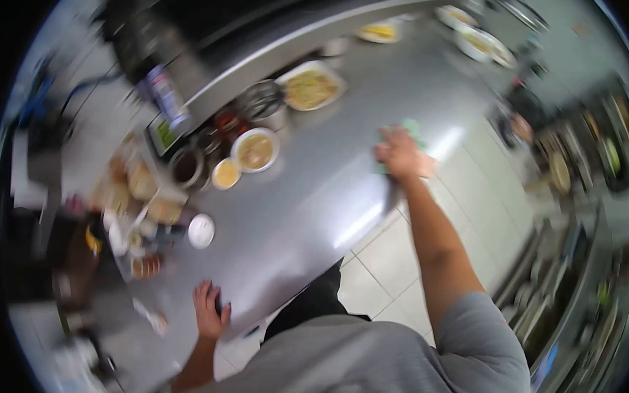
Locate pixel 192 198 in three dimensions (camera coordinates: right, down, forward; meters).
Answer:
(-0.325, 0.002, 0.527)

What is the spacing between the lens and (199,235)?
50.0 cm

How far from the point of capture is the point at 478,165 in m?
1.407

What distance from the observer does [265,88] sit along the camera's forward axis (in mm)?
513

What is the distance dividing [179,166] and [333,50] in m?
0.569

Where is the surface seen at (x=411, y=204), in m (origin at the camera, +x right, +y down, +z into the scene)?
(0.196, 0.014, 0.418)

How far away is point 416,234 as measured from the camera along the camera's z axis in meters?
0.378

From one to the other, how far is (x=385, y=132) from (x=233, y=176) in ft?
1.293

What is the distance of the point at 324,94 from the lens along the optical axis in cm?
53.6

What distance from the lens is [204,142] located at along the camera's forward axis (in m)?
0.473

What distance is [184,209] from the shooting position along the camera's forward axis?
526 millimetres

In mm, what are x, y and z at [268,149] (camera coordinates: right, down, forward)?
(-109, -109, 504)

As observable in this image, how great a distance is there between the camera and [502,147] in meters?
1.352

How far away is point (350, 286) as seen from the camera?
1.269 m
